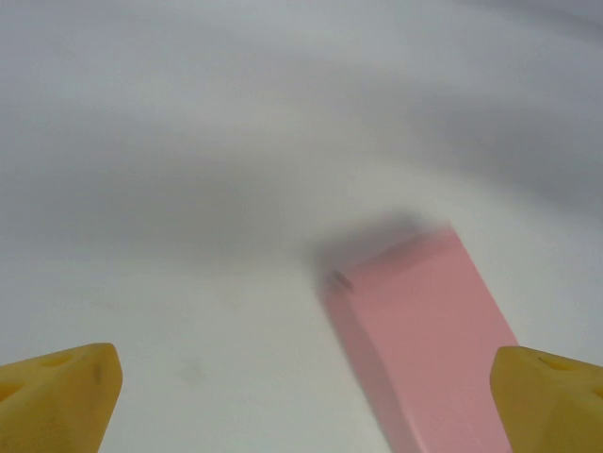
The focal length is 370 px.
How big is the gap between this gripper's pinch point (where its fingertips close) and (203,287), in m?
0.174

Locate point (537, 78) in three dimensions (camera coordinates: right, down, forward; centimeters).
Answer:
(27.5, -17.0, 42.1)

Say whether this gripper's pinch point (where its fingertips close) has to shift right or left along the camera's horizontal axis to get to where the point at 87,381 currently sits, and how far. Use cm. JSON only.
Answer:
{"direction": "left", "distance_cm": 5.0}

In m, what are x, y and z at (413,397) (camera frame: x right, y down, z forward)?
(0.082, 0.123, 0.263)

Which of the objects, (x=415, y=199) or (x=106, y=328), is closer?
(x=106, y=328)

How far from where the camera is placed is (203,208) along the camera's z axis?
272 mm

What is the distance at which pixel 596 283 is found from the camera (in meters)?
0.342

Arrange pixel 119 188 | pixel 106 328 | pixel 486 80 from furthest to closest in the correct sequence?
pixel 486 80, pixel 119 188, pixel 106 328

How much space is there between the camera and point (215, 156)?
289 mm

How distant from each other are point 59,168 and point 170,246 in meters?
0.095

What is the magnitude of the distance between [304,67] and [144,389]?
291mm

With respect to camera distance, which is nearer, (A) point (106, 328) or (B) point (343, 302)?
(A) point (106, 328)

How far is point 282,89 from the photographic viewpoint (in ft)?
1.074

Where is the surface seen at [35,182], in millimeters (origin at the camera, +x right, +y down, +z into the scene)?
(-180, -30, 250)

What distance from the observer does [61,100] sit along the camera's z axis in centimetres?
27.3

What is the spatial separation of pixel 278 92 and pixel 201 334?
21.2 centimetres

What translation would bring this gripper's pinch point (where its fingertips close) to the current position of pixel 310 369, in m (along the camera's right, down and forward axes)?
(0.006, 0.063, 0.160)

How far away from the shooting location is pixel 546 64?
0.434 m

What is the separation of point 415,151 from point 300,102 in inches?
4.55

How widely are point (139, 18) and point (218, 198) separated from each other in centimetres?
17.9

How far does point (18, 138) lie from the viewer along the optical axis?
0.257 meters

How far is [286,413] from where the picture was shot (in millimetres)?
240

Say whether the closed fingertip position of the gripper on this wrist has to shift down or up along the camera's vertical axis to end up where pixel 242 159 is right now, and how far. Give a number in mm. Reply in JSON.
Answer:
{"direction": "up", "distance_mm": 88}

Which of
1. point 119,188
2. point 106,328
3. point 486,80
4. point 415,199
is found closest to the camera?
point 106,328

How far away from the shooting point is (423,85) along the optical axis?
0.372 metres

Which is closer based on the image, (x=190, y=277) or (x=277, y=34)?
(x=190, y=277)
